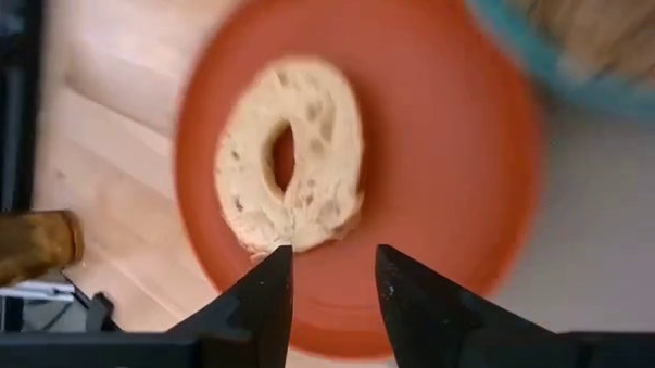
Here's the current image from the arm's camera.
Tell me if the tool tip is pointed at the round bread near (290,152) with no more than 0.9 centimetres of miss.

Nope

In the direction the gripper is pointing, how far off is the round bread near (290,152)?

8.8 centimetres in the pointing direction.

